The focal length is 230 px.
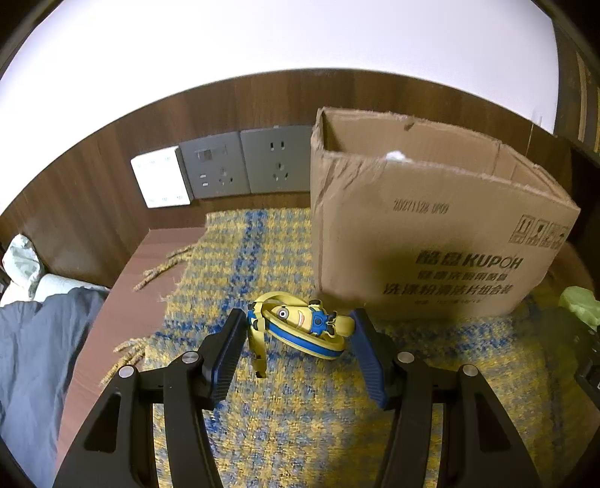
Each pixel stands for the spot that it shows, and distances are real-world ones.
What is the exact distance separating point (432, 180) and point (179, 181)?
0.298 metres

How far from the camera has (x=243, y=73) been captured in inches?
8.58

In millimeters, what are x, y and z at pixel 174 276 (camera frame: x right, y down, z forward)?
(-160, 29, 269)

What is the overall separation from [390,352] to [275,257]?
0.674 feet

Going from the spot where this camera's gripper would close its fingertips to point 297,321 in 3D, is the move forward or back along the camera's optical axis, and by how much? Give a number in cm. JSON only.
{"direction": "back", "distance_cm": 2.6}

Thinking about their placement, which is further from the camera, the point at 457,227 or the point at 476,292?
the point at 476,292

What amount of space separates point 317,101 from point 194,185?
0.632 feet

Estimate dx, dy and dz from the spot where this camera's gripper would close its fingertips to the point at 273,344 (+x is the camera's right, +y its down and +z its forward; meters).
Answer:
(-0.021, 0.043, 0.059)

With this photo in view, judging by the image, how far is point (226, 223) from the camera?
12.45 inches

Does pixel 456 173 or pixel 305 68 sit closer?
pixel 456 173

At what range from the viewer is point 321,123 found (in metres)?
0.174

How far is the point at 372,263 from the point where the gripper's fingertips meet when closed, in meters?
0.058

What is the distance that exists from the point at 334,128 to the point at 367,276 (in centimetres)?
15.7

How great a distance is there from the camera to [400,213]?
0.113 m

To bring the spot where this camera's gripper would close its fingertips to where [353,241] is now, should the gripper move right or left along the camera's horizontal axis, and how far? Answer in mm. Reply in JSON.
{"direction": "right", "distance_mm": 33}

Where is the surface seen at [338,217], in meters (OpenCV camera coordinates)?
(0.022, -0.020, 0.121)

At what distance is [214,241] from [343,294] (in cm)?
20.0

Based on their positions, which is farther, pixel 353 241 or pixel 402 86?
pixel 402 86

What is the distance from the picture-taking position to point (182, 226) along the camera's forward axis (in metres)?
0.346

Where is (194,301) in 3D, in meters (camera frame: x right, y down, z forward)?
(-0.110, 0.050, 0.225)

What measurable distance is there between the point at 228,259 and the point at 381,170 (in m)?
0.216

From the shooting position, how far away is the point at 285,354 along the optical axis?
0.597 ft

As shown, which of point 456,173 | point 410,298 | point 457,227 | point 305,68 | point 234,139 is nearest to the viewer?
point 456,173

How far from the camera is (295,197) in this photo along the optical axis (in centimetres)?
29.8

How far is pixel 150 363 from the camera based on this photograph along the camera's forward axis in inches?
6.73

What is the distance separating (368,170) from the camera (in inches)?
3.95

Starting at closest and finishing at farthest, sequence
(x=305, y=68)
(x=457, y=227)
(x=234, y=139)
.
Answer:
(x=457, y=227) < (x=305, y=68) < (x=234, y=139)
